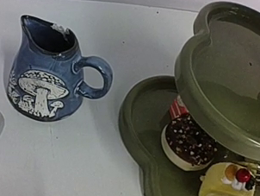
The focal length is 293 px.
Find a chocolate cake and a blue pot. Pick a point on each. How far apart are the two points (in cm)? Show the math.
Chocolate cake: pixel (187, 142), depth ≈ 31.6 cm
Blue pot: pixel (47, 80), depth ≈ 29.4 cm
Difference across the image ≈ 16.5 cm
Depth difference = 31.6 − 29.4 = 2.2 cm
Total distance = √(difference across the image² + depth difference²) = √(16.5² + 2.2²) = 16.6 cm
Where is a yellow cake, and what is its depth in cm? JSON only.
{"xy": [224, 184], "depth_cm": 27.2}
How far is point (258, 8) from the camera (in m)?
0.679
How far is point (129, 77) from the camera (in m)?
0.415
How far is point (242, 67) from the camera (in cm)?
27.2
